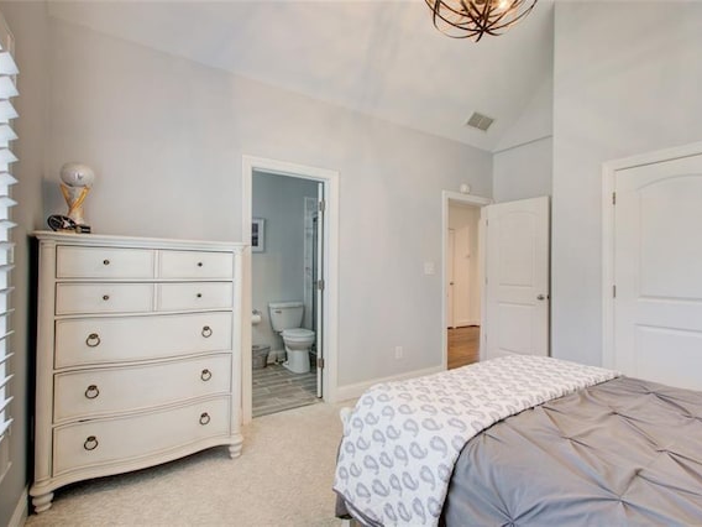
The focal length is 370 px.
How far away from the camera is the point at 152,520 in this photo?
5.57 feet

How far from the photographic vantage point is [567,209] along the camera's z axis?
290 cm

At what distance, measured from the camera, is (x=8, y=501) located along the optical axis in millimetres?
1486

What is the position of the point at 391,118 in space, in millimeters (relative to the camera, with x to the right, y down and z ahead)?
(385, -1373, 3469)

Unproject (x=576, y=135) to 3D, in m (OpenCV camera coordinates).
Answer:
(1.77, -1.00, 2.84)

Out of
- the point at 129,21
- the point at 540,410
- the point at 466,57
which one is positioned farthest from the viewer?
the point at 466,57

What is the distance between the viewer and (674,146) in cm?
236

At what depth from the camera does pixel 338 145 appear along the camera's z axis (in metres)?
3.19

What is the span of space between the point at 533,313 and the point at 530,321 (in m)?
0.08

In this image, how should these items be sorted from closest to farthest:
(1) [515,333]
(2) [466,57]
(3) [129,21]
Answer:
(3) [129,21] < (2) [466,57] < (1) [515,333]

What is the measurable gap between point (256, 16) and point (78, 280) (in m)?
1.91

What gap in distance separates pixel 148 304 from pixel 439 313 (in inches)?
108

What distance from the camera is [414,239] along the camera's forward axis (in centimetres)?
366

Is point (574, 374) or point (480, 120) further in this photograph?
point (480, 120)

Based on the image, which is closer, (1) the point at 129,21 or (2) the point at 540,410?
(2) the point at 540,410

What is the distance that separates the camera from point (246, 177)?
275 cm

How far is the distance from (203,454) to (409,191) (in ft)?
9.05

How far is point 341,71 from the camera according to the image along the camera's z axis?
291cm

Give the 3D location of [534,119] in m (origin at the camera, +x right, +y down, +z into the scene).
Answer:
(1.95, -1.53, 3.84)

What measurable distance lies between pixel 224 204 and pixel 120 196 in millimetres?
624

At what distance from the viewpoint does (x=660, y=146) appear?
242 centimetres

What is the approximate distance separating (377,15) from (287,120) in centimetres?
99

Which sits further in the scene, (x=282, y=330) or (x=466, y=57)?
(x=282, y=330)
